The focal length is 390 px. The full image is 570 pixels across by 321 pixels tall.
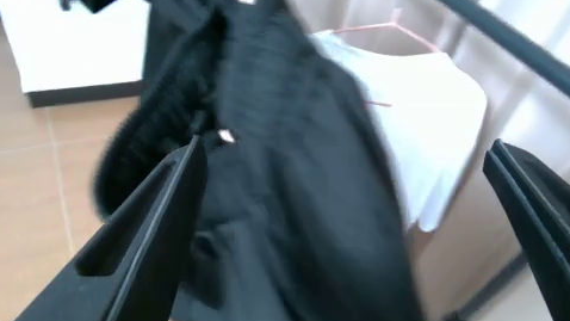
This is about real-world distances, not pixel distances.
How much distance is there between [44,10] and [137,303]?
1.891m

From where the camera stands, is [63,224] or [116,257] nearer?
[116,257]

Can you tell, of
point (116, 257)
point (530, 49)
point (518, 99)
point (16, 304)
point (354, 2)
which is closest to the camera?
point (116, 257)

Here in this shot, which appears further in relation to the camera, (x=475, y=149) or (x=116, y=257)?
(x=475, y=149)

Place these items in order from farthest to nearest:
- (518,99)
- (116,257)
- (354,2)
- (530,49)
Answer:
(354,2)
(518,99)
(530,49)
(116,257)

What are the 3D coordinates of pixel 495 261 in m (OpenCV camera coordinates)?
(0.458, 0.220, 0.788)

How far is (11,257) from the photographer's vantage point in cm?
130.3

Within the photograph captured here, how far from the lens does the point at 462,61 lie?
2.312 feet

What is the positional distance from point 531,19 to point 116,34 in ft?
5.522

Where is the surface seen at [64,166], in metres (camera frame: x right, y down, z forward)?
(-0.876, 0.024, 1.611)

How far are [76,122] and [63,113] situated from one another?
0.078 metres

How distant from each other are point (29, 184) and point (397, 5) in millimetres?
1452

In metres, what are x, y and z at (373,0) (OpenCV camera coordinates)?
(0.202, -0.362, 0.861)

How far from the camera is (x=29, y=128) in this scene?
1710mm

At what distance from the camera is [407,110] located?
0.666 meters

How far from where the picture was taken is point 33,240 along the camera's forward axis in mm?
1363

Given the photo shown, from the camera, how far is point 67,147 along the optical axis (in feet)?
5.525

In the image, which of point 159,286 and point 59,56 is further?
point 59,56

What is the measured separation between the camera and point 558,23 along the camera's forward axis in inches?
21.51

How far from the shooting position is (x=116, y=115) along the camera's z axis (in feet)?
6.126

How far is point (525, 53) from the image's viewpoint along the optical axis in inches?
15.20

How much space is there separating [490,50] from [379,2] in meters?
0.294

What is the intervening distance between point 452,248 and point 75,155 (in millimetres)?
1503
